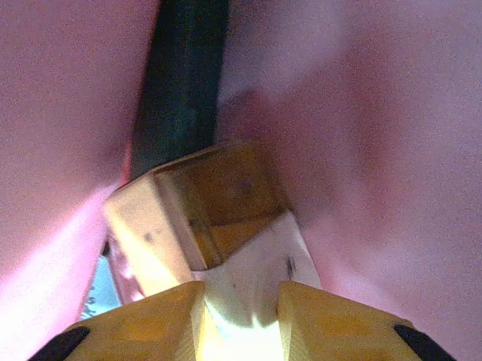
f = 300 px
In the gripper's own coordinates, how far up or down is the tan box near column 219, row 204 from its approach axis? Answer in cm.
up 2.5
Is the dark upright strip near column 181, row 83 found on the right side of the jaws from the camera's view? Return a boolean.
False
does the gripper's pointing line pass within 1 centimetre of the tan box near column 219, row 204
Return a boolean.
False
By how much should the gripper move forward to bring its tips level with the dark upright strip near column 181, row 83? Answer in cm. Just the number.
4.6
